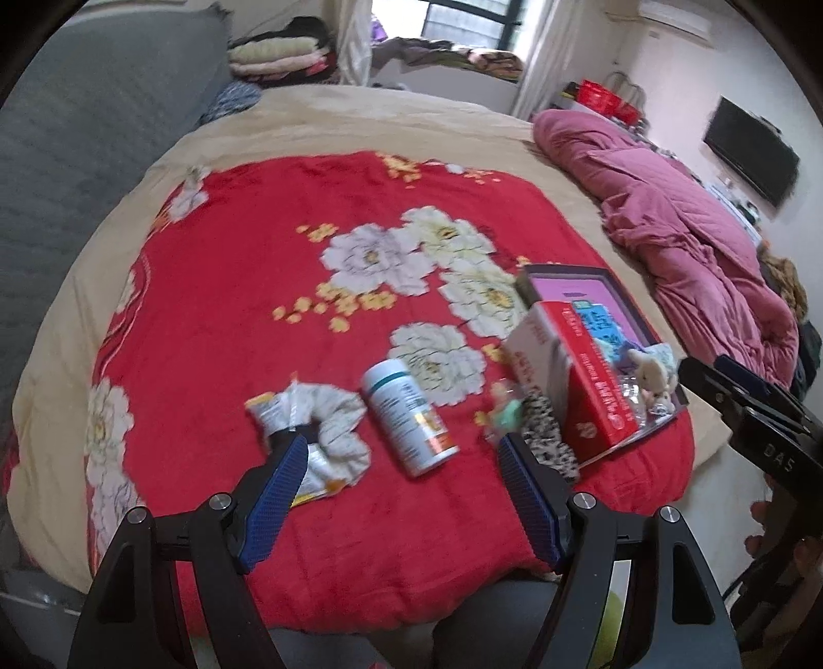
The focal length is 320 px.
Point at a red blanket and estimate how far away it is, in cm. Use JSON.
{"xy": [247, 288], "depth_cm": 37.0}
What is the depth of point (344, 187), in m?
0.54
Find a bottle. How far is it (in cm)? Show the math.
Location: (409, 417)
Edge pixels: (382, 429), (429, 402)
Size in the image = √((429 - 382)² + (429 - 402)²) = 54 px
Real size ≈ 5.0 cm
Depth = focal length · real size / size in the image = 320 · 5.0 / 54 = 29.6 cm
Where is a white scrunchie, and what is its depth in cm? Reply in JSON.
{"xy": [328, 426], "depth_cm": 27.1}
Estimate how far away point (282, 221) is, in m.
0.46
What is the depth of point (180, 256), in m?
0.38
